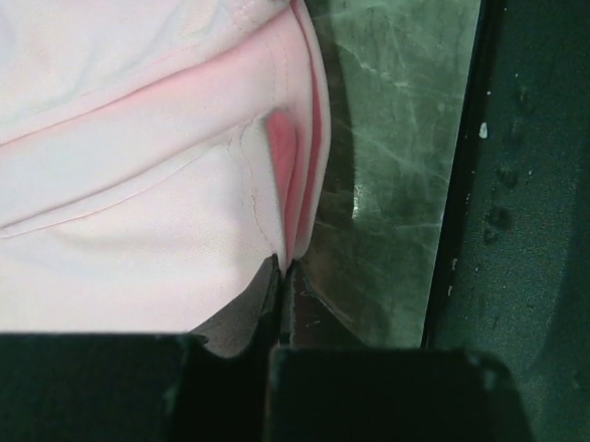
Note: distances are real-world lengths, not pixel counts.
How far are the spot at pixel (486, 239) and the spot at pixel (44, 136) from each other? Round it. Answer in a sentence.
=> Measured point to point, the spot at pixel (486, 239) and the spot at pixel (44, 136) are 23 centimetres apart.
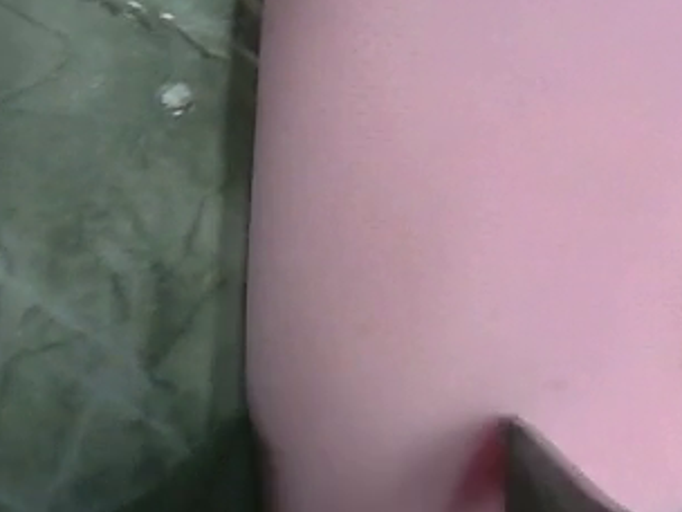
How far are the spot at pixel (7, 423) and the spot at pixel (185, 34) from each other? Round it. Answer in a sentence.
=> Measured point to point, the spot at pixel (7, 423) and the spot at pixel (185, 34) are 6 centimetres apart.
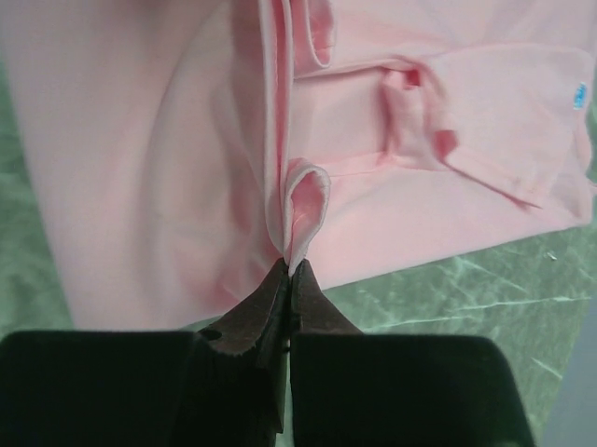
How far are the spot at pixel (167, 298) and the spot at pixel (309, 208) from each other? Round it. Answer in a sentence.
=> Measured point to point, the spot at pixel (167, 298) and the spot at pixel (309, 208) are 11 centimetres apart.
